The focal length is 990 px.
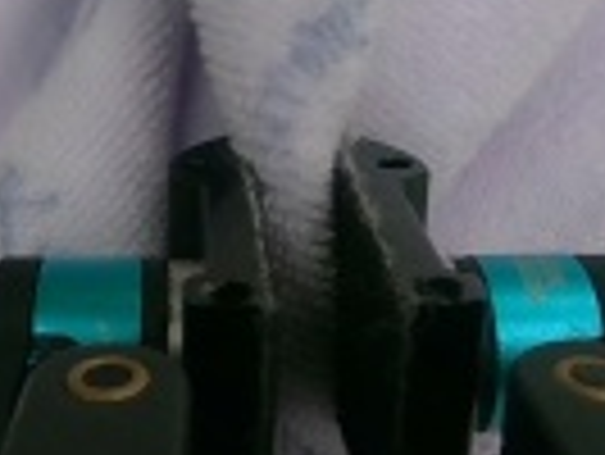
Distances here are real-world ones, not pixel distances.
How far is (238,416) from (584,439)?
2.6 centimetres

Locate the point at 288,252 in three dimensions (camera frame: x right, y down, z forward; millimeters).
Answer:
(-2, 2, 101)

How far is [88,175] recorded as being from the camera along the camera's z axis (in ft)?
0.413

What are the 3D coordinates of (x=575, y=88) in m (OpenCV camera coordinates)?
(0.039, -0.020, 0.148)

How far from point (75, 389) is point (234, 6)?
0.194 ft

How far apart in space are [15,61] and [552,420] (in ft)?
0.325

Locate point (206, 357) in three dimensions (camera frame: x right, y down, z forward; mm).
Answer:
(-8, 10, 77)

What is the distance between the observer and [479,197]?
14.0 centimetres

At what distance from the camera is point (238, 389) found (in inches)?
3.08

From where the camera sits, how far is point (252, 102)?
10.8 cm

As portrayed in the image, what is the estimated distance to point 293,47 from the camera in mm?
109

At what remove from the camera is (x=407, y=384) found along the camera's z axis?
7.9 cm

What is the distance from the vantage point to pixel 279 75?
0.354 feet

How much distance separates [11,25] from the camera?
14.1 centimetres

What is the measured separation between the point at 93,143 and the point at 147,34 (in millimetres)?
16

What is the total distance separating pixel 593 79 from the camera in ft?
0.488
